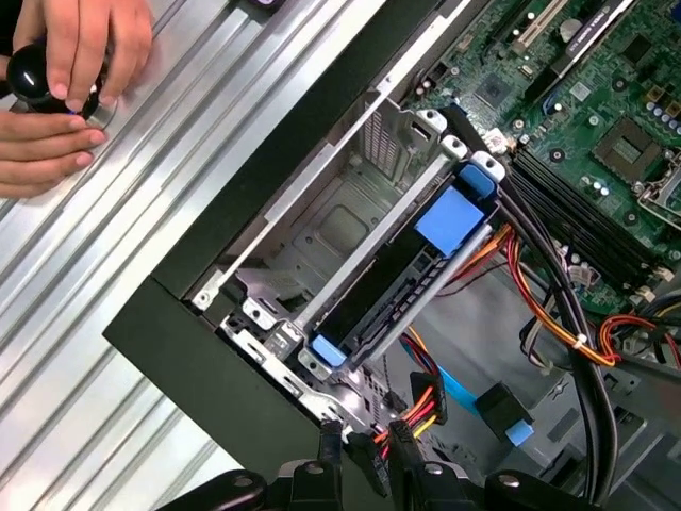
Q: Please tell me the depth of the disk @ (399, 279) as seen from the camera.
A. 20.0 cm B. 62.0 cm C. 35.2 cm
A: A.
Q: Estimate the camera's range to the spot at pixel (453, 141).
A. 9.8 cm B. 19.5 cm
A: B.
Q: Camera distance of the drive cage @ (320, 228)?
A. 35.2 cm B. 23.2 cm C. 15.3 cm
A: A.
